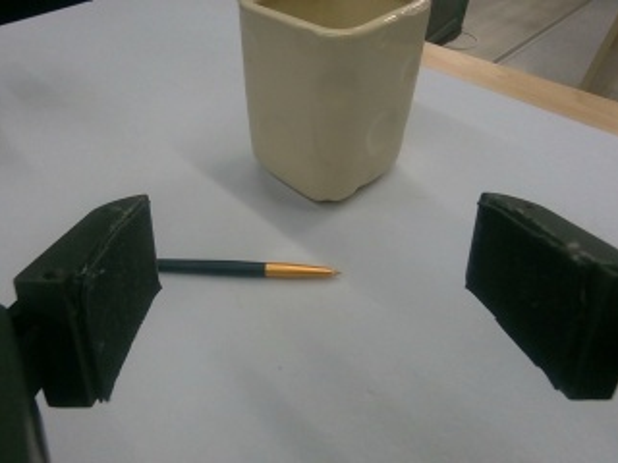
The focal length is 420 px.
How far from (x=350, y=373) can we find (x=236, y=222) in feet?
0.37

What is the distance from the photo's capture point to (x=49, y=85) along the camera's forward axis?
1.205ft

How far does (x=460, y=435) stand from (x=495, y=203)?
0.389ft

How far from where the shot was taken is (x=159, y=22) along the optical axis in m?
0.47

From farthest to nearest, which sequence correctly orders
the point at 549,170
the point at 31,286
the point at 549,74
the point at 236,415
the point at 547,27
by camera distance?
1. the point at 547,27
2. the point at 549,74
3. the point at 549,170
4. the point at 236,415
5. the point at 31,286

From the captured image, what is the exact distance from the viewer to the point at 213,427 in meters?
0.17

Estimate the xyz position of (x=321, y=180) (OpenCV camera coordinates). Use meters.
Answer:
(0.007, -0.030, 0.246)

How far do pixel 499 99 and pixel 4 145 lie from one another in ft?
1.32

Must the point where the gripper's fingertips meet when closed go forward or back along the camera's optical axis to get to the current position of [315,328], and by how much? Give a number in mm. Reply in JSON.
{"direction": "forward", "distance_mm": 92}

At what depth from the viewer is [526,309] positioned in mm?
87

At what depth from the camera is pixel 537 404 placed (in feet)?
0.60

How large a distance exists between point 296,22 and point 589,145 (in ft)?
0.81

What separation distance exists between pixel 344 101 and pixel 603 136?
238 millimetres

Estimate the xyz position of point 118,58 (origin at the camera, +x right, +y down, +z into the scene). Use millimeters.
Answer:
(-191, -174, 408)

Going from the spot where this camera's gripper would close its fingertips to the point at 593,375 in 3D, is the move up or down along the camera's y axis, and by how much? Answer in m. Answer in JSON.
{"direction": "down", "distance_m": 0.019}

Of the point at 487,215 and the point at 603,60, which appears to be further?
the point at 603,60

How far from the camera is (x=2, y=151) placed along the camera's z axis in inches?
11.80

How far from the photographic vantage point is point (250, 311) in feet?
0.69

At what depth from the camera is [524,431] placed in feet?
0.57

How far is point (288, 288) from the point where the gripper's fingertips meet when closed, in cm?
11.2

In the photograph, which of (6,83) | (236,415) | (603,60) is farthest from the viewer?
(603,60)

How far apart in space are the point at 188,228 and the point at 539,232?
0.20 meters

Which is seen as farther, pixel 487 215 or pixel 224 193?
pixel 224 193

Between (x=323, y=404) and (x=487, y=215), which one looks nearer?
(x=487, y=215)

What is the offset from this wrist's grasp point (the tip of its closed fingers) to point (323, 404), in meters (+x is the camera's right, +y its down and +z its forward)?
(0.004, 0.067, 0.066)

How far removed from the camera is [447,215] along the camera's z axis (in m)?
0.26

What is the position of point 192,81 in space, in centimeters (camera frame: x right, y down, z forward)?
(-10.7, -13.7, 37.6)
